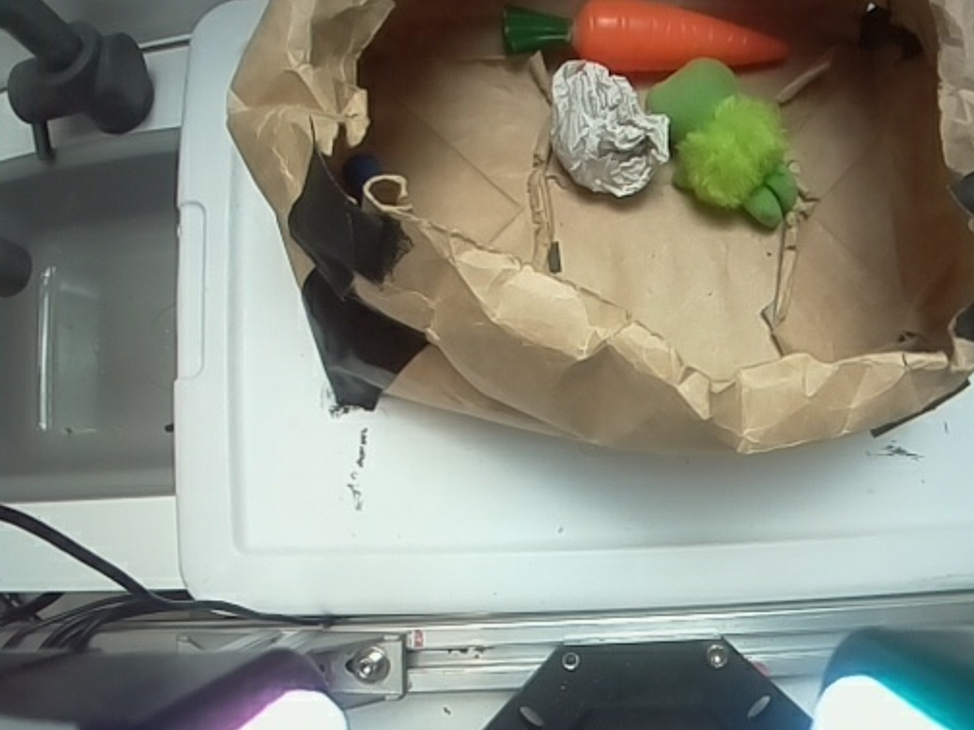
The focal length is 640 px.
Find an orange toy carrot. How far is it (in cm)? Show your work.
Position in the image: (675, 31)
Opposite edges: (505, 34), (764, 34)
Size in the image = 764 - 505 = 259 px
True size ≈ 11.4 cm
Depth = focal length × true size / size in the image = 640 × 11.4 / 259 = 28.2 cm
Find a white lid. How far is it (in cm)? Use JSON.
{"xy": [613, 522], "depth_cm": 27.4}
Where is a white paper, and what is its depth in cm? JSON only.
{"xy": [605, 124], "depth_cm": 25.1}
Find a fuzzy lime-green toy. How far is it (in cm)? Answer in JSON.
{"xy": [733, 143], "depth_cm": 25.4}
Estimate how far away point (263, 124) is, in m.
0.189
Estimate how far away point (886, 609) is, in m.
0.274
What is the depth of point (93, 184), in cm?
33.7
